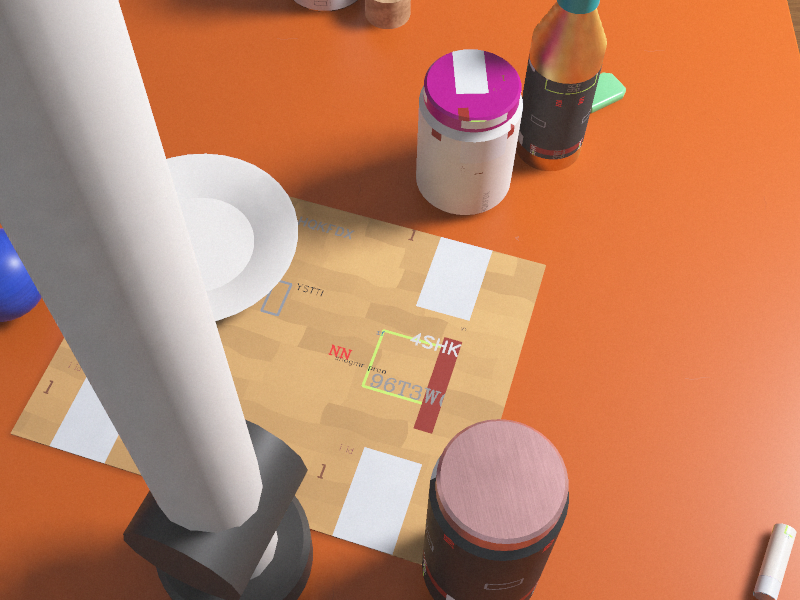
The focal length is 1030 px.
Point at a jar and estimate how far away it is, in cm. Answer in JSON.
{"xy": [468, 131], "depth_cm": 72.3}
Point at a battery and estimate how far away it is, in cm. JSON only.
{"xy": [775, 562], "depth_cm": 65.2}
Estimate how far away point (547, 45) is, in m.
0.73
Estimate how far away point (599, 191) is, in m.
0.82
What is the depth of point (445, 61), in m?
0.74
